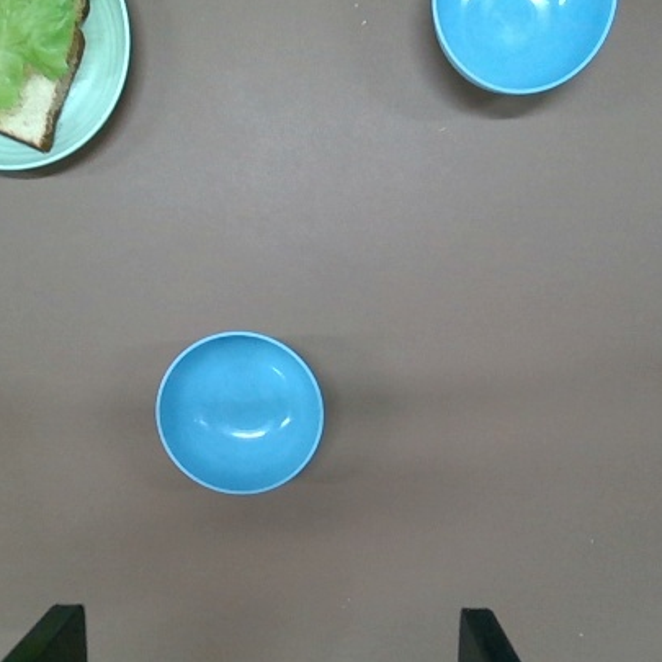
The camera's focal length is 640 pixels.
Using the gripper's own axes, the move from the fingertips to the blue bowl @ (x=239, y=409) is 5.6 centimetres to the left, 0.5 centimetres up and 38.7 centimetres forward.
